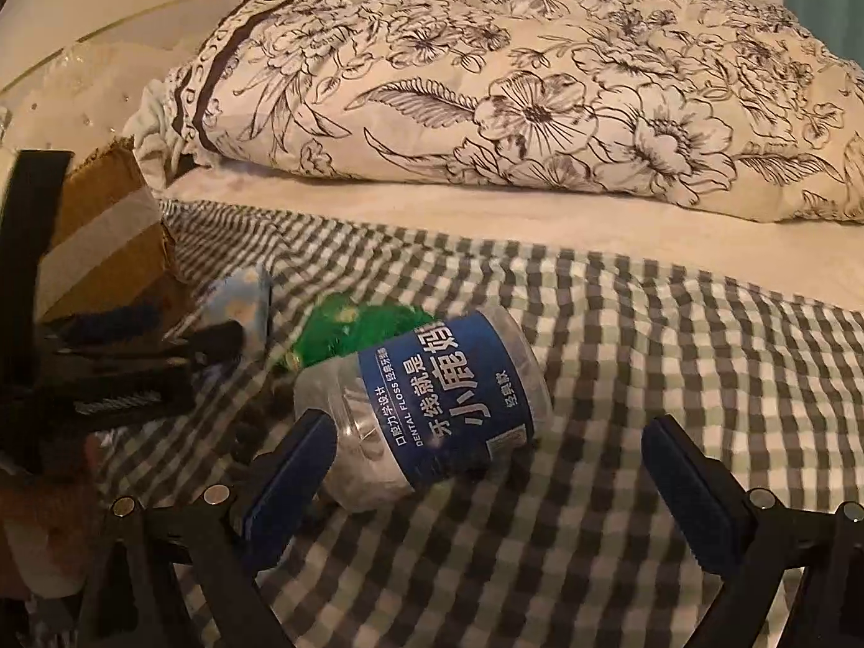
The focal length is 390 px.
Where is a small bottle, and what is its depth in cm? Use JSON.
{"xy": [427, 405], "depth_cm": 12.1}
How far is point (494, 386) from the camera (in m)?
0.126
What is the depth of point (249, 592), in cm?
4.1
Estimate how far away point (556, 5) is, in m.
0.394
